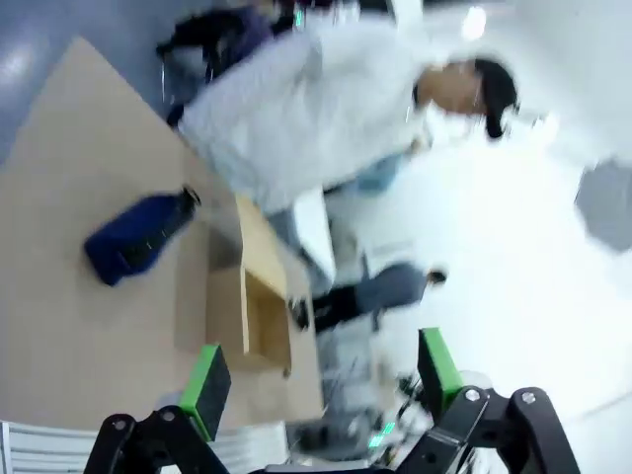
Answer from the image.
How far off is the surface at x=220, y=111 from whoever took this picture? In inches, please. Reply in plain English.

The distance between the lens and the surface at x=220, y=111 is 32.2 inches.

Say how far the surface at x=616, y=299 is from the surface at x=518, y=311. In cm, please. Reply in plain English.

A string stretched from the surface at x=616, y=299 to the surface at x=518, y=311 would measure 137.7 centimetres.

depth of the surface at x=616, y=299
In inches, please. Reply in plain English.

The surface at x=616, y=299 is at a depth of 129.9 inches.

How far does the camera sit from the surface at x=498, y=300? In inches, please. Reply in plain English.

Looking through the camera, the surface at x=498, y=300 is about 154.6 inches away.

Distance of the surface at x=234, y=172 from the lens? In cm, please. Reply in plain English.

Measured from the camera, the surface at x=234, y=172 is 92.4 centimetres away.

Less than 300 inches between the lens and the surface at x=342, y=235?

yes

